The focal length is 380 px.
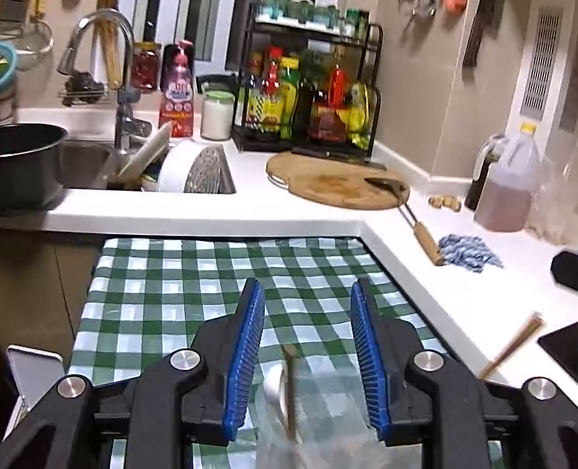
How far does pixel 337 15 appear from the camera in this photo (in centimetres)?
94.1

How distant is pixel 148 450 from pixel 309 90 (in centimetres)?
111.1

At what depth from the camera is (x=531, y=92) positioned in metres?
0.757

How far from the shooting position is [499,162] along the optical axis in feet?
2.390

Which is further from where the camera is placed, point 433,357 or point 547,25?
point 547,25

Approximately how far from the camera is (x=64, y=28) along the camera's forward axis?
0.859 m

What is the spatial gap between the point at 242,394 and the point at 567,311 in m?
0.632

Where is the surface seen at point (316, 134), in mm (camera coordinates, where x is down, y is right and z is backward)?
(-286, 78, -1068)

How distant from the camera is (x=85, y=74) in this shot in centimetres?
81.4

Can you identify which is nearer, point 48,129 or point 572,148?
point 48,129

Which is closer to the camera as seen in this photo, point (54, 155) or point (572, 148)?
point (54, 155)

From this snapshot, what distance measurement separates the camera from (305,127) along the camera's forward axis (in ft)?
3.624

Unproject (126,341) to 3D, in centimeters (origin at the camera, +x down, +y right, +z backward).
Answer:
(13.5, -20.1, -43.1)

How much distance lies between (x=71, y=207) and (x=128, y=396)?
63.0cm

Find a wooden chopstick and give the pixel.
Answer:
(289,388)

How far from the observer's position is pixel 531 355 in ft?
1.338

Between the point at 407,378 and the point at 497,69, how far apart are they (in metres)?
0.930

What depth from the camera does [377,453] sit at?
9.70 inches
